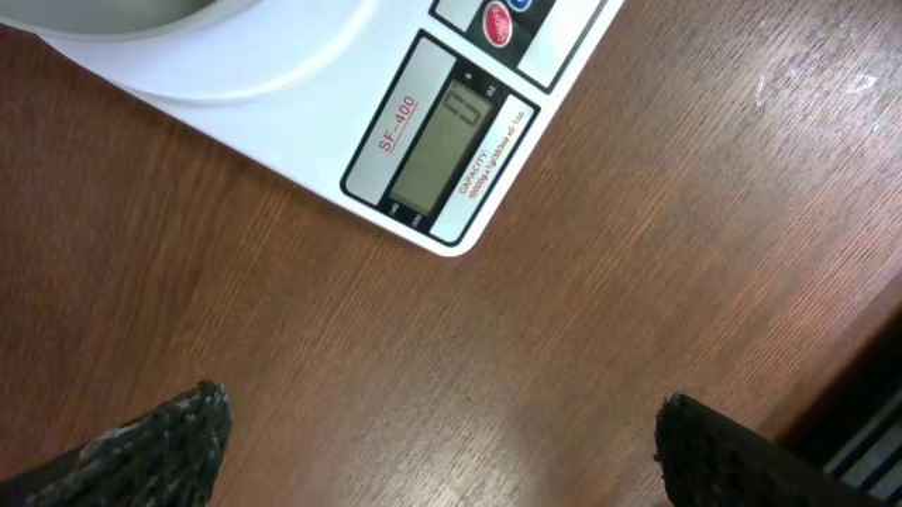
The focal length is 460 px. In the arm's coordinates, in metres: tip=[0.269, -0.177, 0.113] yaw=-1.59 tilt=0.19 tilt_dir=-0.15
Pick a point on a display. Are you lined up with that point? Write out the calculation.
Display: at (461, 113)
Going straight down, the gripper lands at: (443, 256)
Gap right in the image ~ 0.006 m
Gap up in the image ~ 0.064 m
Image right, in the arm's axes = (cos(yaw), sin(yaw)) = (cos(-1.59), sin(-1.59)) = (-0.019, -1.000)
Image up, in the arm's axes = (-sin(yaw), cos(yaw)) = (1.000, -0.019)
Move = gap right * image right + gap up * image up = 0.006 * (-0.019, -1.000) + 0.064 * (1.000, -0.019) = (0.064, -0.007) m
Goal = tip + move = (0.269, -0.177) + (0.064, -0.007) = (0.333, -0.184) m
Distance to move = sqrt(0.064**2 + (-0.007)**2) = 0.064 m
Lined up (within 0.02 m)? 0.064 >= 0.02, so no
